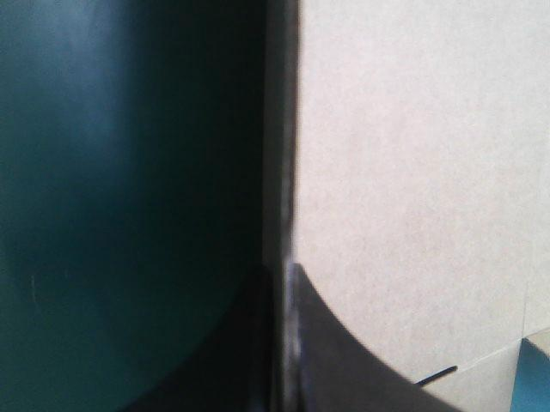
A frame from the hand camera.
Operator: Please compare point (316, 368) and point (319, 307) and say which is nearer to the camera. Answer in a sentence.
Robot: Comparing point (316, 368) and point (319, 307), the smaller distance from the camera belongs to point (316, 368).
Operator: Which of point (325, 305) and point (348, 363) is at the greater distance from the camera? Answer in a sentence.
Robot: Between point (325, 305) and point (348, 363), the object deeper in the scene is point (325, 305).
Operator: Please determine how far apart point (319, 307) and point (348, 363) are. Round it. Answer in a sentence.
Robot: Going straight from point (319, 307) to point (348, 363) covers 0.02 m.
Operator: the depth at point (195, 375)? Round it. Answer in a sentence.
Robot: The photo places point (195, 375) at a depth of 0.07 m.
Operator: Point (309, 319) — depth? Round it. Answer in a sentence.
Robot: Point (309, 319) has a depth from the camera of 0.09 m.
